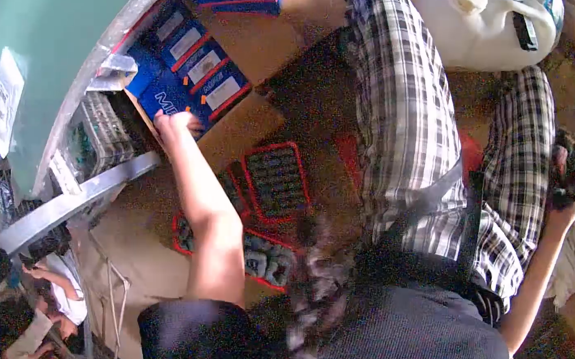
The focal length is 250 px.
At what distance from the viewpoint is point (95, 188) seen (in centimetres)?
41.8

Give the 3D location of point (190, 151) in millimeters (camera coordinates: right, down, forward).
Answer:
(-162, -48, 400)

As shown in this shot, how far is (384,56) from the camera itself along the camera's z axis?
0.979ft

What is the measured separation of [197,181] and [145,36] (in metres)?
0.538

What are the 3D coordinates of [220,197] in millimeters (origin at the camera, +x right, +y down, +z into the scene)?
(-98, 26, 358)

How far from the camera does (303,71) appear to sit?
51.0 centimetres

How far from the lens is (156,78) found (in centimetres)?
59.0

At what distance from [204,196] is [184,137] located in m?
0.140

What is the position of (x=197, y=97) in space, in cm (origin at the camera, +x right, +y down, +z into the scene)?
(-22.8, -21.0, 59.0)

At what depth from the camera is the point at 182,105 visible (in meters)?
0.598

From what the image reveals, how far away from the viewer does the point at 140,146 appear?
707 mm

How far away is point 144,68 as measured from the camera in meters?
0.587

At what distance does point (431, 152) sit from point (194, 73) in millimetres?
555

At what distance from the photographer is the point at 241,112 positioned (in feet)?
1.850

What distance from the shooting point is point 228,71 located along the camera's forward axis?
55.5 cm
